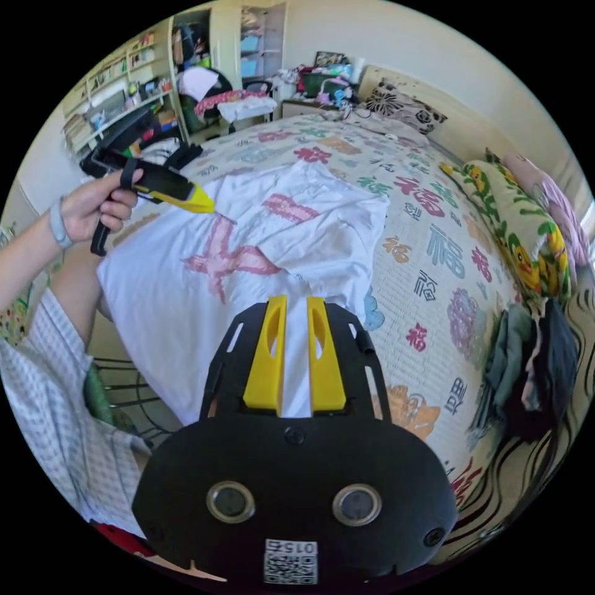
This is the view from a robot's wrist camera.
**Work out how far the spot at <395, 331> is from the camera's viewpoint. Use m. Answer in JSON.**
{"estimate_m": 0.291}

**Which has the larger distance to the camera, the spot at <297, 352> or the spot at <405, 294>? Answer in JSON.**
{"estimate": "spot at <405, 294>"}

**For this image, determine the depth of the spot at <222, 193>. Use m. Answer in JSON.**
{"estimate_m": 0.386}

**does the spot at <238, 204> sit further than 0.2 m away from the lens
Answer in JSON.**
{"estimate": true}

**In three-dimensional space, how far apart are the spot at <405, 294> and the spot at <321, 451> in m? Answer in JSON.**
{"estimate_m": 0.354}

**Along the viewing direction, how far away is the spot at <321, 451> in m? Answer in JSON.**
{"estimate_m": 0.040}

